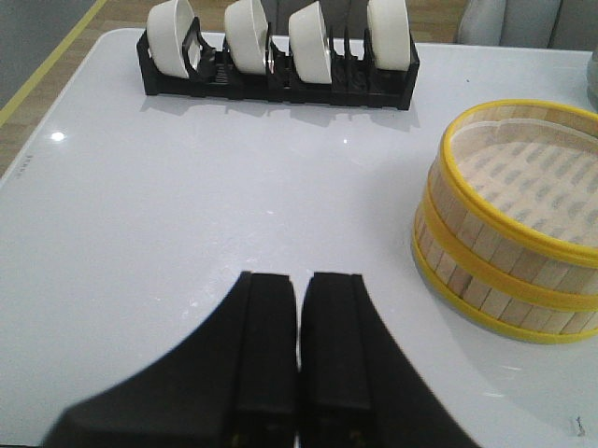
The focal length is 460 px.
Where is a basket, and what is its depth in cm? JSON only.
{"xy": [505, 226], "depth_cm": 36.3}
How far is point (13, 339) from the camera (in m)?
0.409
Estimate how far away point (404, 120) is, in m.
0.681
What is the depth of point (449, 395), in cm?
39.3
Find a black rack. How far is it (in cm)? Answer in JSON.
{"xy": [360, 84], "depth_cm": 70.8}
